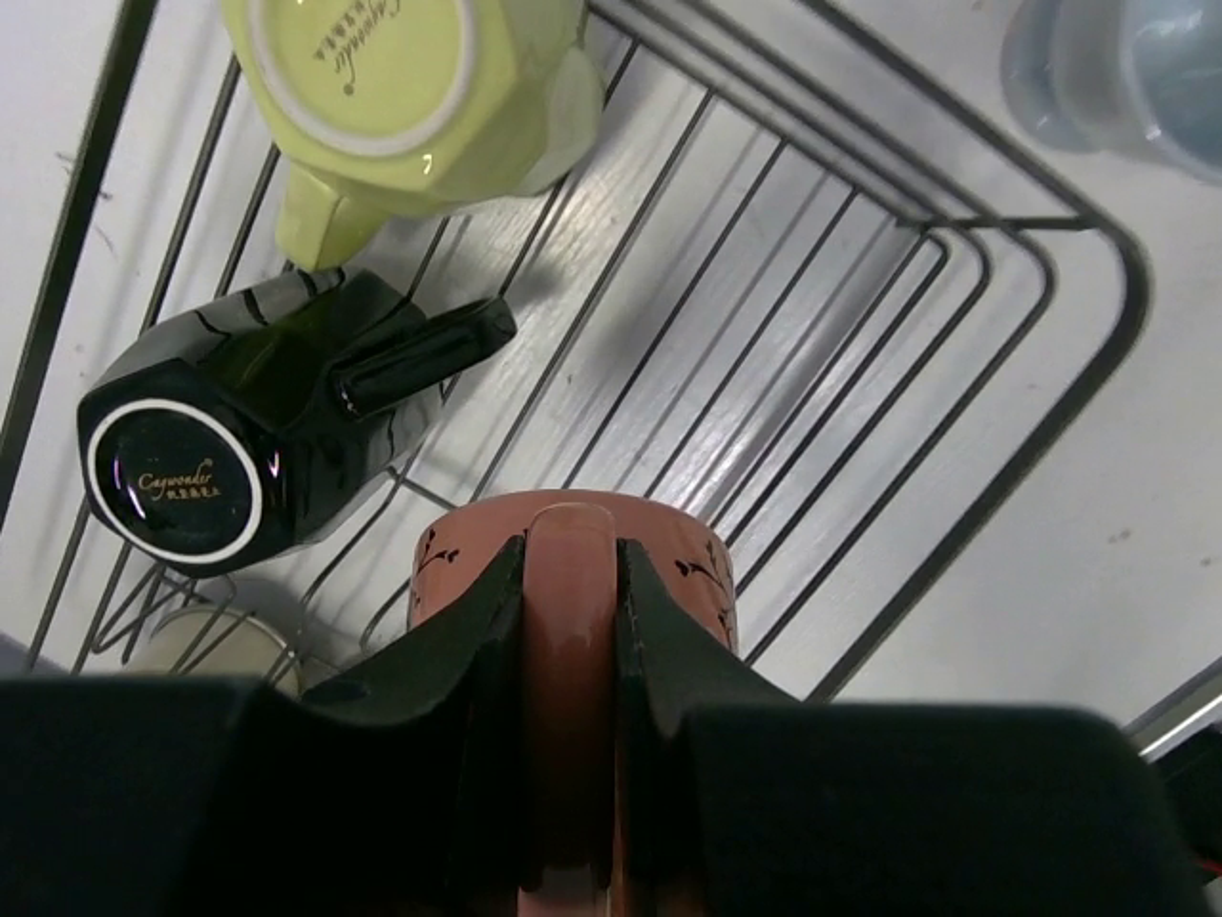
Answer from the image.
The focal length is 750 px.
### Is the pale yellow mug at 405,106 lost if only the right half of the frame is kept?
Yes.

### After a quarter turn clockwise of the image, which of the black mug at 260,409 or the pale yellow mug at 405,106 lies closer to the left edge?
The black mug.

